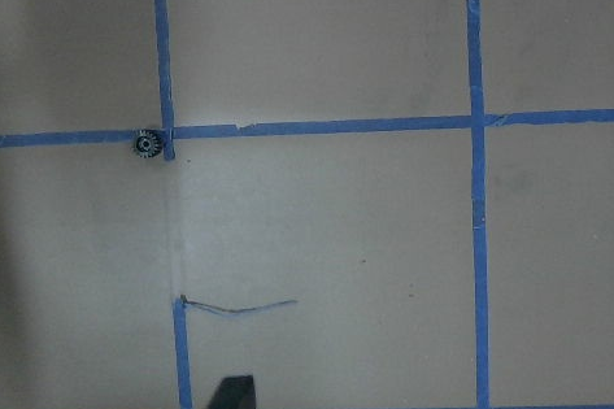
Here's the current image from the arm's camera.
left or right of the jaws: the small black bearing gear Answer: left
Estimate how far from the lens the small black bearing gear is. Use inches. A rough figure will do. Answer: 19
